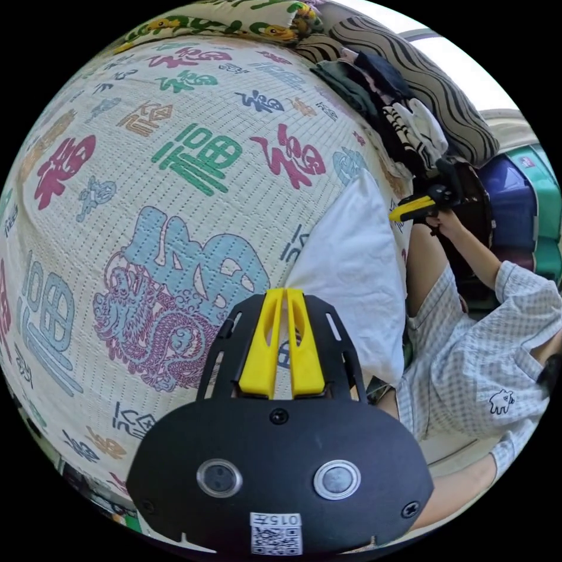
farther from lens, the point at (407, 353) or the point at (322, 177) = the point at (407, 353)
closer to camera (the point at (299, 150) vs the point at (190, 197)) = the point at (190, 197)
measured depth of the point at (317, 142) = 243 millimeters
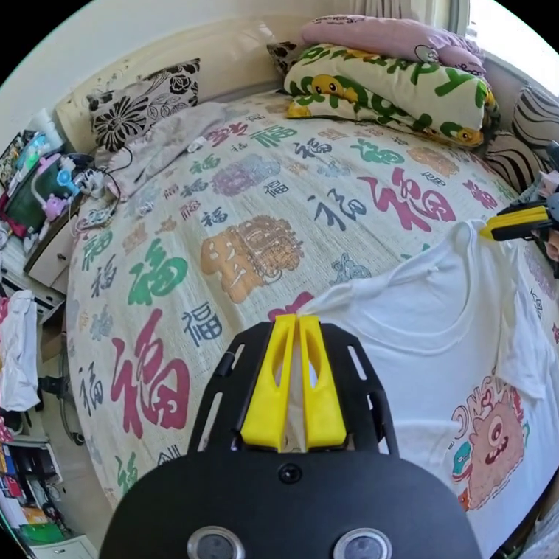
farther from lens, the point at (187, 341) or the point at (418, 217) = the point at (418, 217)
closer to camera (the point at (195, 335) vs the point at (268, 139)) = the point at (195, 335)
measured depth of the point at (196, 166) = 616 millimeters
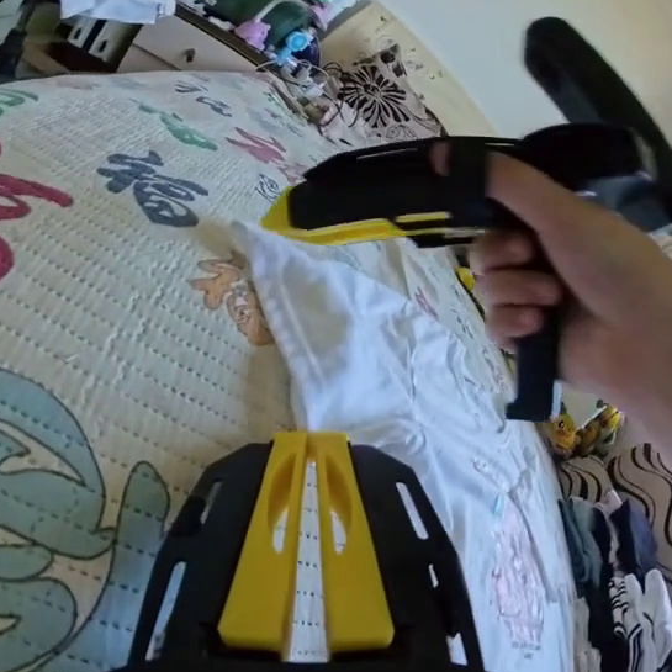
farther from lens, the point at (127, 201) or the point at (310, 624) = the point at (127, 201)
closer to camera (the point at (614, 444) vs the point at (434, 412)) = the point at (434, 412)
measured depth of the point at (397, 559) = 66 millimeters
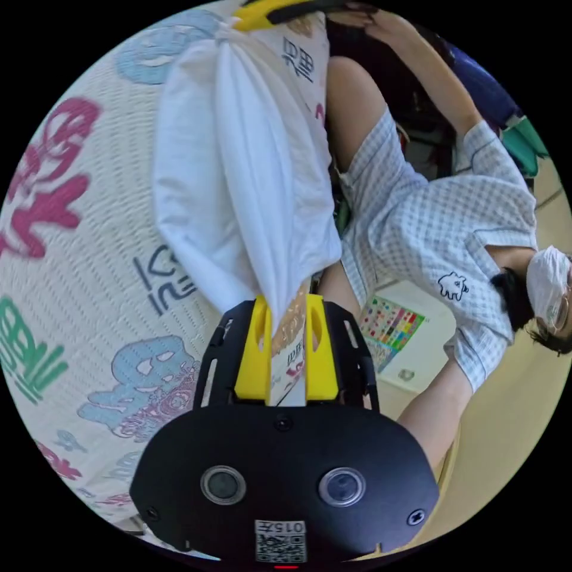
farther from lens, the point at (353, 273) or the point at (341, 366) = the point at (353, 273)
closer to camera (the point at (165, 290) vs the point at (230, 354)) = the point at (230, 354)
measured depth of the point at (165, 419) = 167 millimeters
